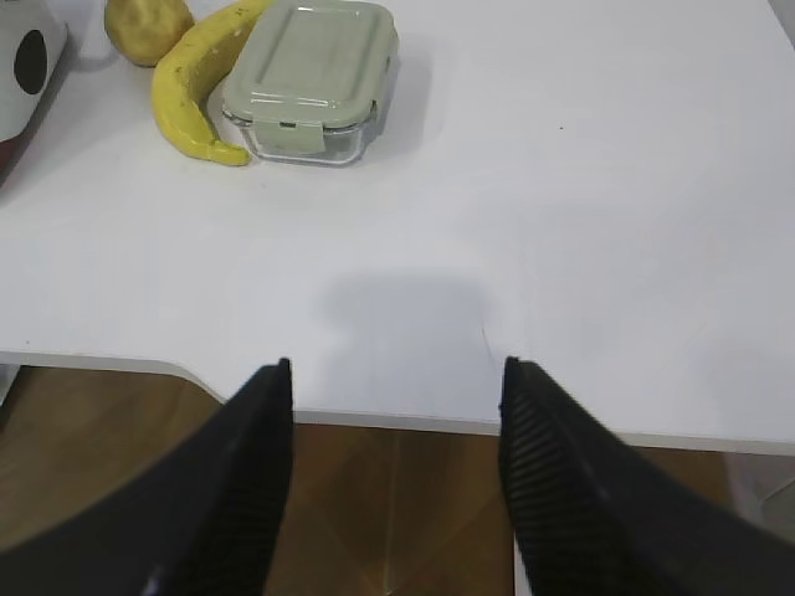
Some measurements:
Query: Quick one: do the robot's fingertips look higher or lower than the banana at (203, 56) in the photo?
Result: lower
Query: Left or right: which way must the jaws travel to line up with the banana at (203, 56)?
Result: left
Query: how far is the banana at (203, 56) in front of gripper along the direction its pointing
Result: 15.7 inches
